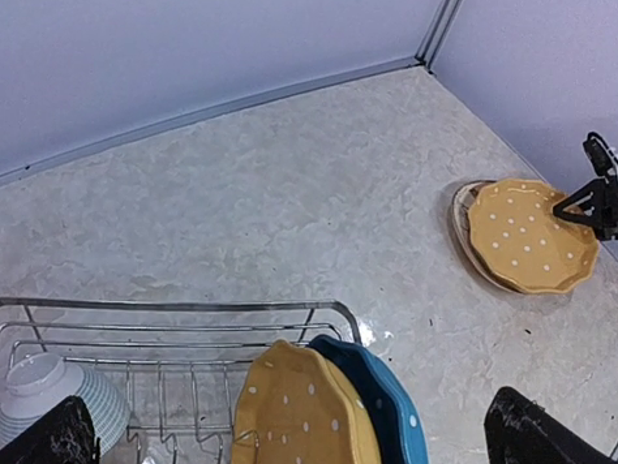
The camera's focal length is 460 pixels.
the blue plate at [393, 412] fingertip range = 6.8in.
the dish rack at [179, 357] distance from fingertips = 14.2in.
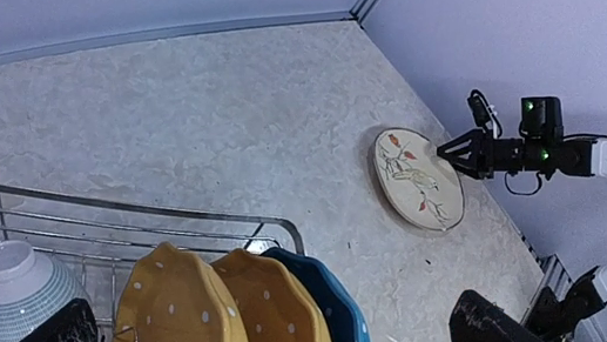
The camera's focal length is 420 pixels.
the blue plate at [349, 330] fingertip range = 7.1in.
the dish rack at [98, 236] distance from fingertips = 14.2in.
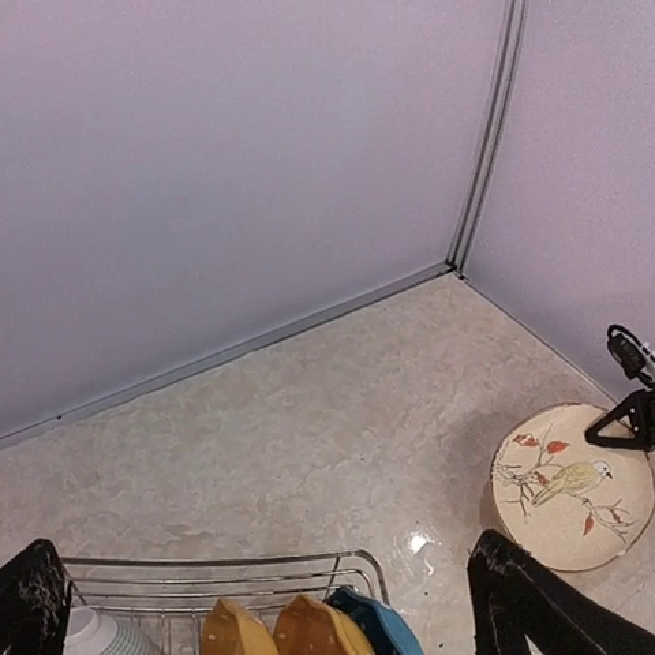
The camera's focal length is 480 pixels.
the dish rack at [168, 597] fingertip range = 16.2in.
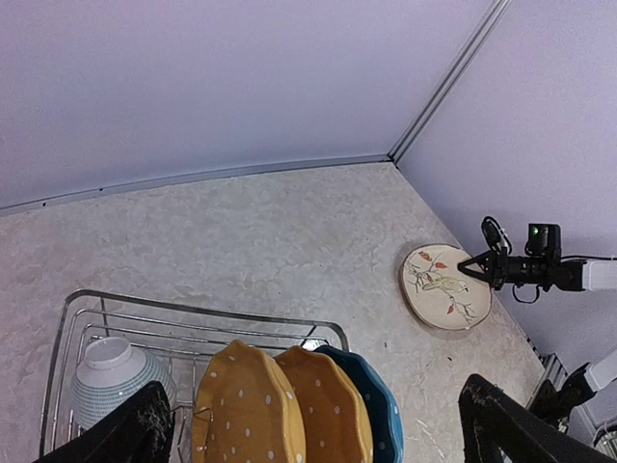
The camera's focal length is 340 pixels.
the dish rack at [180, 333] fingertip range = 14.4in.
